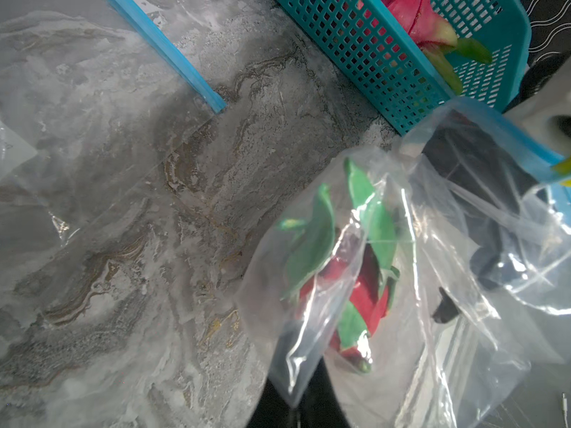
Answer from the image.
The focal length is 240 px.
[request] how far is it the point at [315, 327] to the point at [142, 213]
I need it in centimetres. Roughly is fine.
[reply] 19 centimetres
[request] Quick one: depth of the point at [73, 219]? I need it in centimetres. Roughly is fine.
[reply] 20 centimetres
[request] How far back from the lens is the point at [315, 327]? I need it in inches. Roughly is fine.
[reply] 3 inches
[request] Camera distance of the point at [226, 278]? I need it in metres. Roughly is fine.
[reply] 0.23 metres
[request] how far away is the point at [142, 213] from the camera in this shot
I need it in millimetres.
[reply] 214 millimetres
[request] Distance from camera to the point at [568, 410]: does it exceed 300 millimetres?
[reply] Yep
